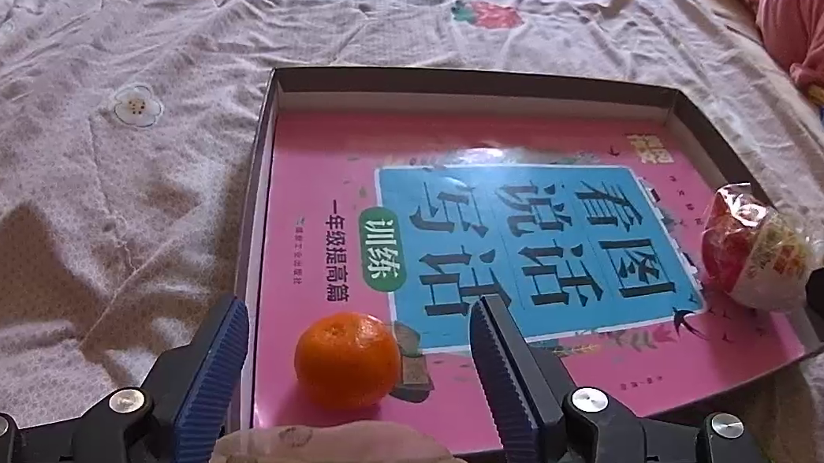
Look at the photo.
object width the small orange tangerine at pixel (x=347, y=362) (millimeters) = 37
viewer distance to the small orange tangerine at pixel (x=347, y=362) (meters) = 0.157
